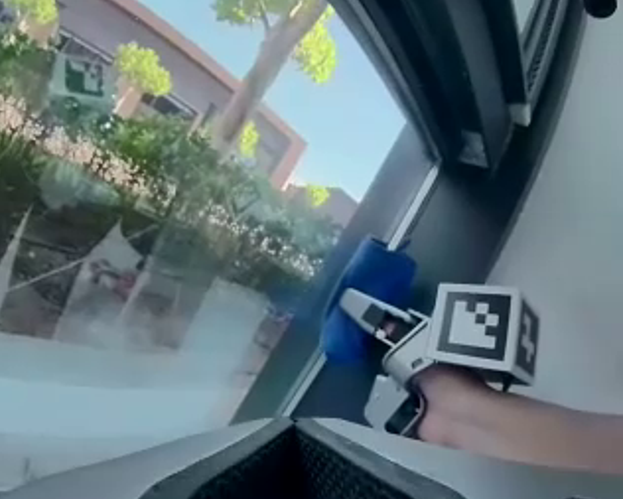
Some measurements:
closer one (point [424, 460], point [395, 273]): point [424, 460]
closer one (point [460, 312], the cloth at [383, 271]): point [460, 312]
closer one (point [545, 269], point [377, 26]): point [377, 26]
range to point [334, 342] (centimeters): 32
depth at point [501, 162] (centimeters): 37
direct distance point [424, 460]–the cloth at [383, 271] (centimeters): 26
